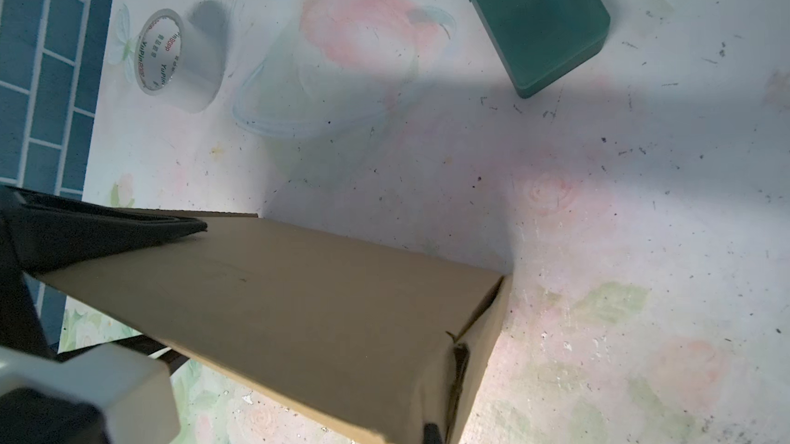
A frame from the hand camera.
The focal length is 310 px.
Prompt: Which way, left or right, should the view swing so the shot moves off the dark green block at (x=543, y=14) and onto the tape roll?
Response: left

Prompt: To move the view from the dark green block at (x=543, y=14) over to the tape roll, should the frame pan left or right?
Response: left

